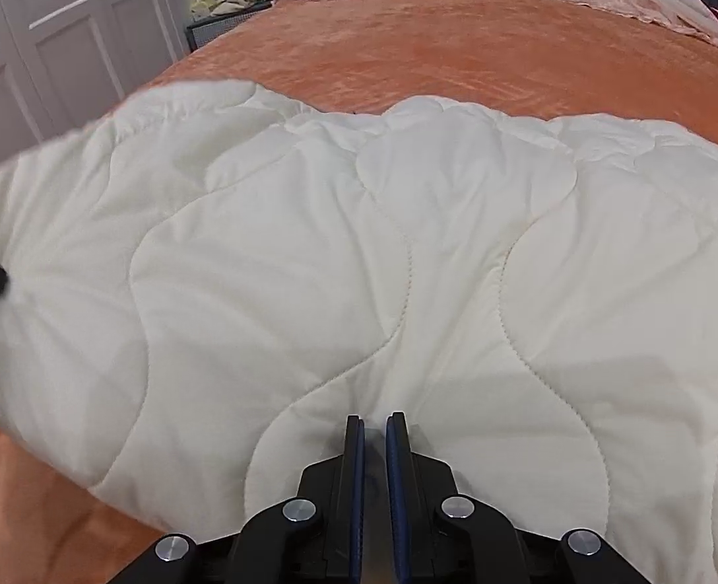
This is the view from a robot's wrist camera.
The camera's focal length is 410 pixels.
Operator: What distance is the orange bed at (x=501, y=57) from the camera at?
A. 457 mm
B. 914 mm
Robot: A. 457 mm
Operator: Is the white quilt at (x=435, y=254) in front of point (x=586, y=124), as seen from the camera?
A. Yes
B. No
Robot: A. Yes
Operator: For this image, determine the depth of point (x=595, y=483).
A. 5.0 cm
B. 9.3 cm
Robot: B. 9.3 cm
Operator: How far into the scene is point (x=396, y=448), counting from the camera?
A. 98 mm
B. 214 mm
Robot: A. 98 mm
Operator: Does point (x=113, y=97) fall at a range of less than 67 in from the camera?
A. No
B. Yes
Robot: B. Yes
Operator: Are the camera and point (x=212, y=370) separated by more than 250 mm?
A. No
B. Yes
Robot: A. No
